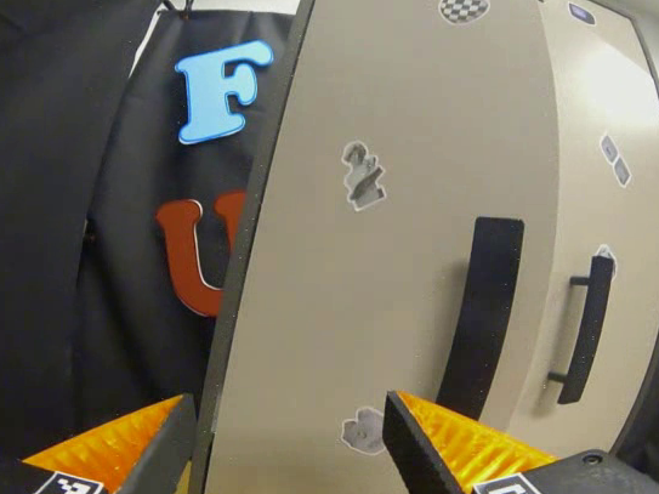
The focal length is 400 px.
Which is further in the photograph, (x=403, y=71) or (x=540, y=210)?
(x=403, y=71)

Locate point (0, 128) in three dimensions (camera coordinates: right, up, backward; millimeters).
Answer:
(-624, 252, -508)

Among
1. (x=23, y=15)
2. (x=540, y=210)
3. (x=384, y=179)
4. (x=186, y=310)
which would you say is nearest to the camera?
(x=540, y=210)

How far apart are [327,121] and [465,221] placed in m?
0.156

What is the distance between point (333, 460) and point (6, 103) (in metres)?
0.840

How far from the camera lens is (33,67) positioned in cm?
53.9

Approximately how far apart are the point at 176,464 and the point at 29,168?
0.797 m

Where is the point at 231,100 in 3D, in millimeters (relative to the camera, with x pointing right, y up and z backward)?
(-257, 445, -942)

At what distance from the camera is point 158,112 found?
916 millimetres

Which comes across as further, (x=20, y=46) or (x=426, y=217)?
(x=20, y=46)

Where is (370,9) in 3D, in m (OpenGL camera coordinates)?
(0.049, 0.275, -0.327)

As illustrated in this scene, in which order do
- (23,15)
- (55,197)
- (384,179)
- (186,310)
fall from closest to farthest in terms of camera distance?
1. (384,179)
2. (23,15)
3. (55,197)
4. (186,310)

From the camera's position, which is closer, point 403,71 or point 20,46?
point 403,71

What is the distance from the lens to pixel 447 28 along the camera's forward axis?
0.290 m

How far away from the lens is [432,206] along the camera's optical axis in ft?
0.931

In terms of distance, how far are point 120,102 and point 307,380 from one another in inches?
38.58

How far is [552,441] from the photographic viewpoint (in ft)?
0.933

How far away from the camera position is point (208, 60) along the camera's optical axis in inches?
37.45

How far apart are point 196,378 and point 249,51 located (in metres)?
1.028

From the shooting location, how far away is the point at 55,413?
71.7cm

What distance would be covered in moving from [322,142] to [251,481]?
361 millimetres

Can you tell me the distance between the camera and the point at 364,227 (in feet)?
0.994

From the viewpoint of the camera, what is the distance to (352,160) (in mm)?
314
